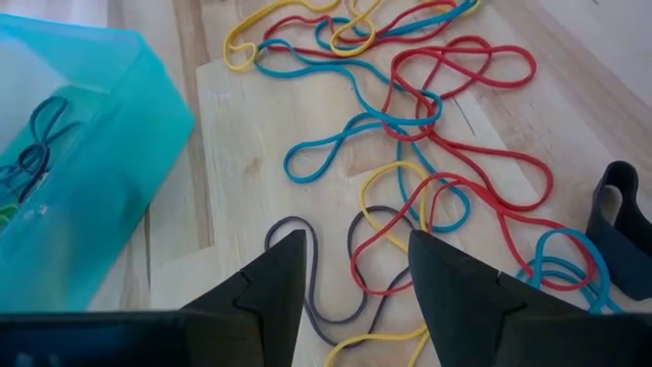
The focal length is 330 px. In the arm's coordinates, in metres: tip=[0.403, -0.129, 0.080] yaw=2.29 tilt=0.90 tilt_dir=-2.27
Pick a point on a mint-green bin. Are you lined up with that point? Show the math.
Mint-green bin: at (94, 66)
Going straight down, the gripper lands at: (374, 290)
Gap right in the image ≈ -0.192 m
Gap up in the image ≈ 0.160 m
Image right, in the arm's axes = (cos(yaw), sin(yaw)) = (cos(2.29), sin(2.29)) = (-0.659, 0.752)
Image up, in the arm's axes = (-sin(yaw), cos(yaw)) = (-0.752, -0.659)
Move = gap right × image right + gap up × image up = -0.192 × (-0.659, 0.752) + 0.160 × (-0.752, -0.659) = (0.006, -0.250) m
New position = tip + move = (0.403, -0.129) + (0.006, -0.250) = (0.409, -0.379) m
Length of the move = √(0.006² + (-0.250)²) = 0.250 m
Lined up (within 0.02 m)? 0.250 ≥ 0.02, so no
